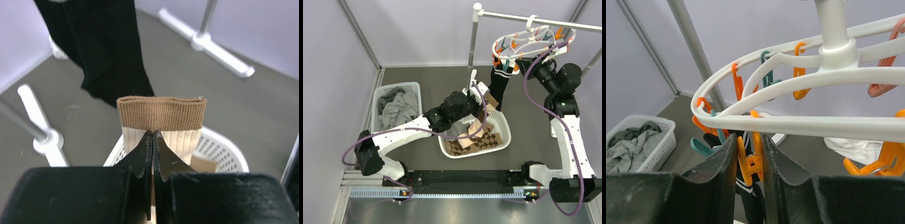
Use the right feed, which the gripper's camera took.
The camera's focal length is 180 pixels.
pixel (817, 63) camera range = 158 millimetres
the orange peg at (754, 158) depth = 150 millimetres
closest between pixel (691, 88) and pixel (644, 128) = pixel (644, 128)
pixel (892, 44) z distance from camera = 126 millimetres
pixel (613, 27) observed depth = 720 millimetres
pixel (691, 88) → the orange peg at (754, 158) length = 884 millimetres
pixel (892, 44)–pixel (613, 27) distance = 934 millimetres
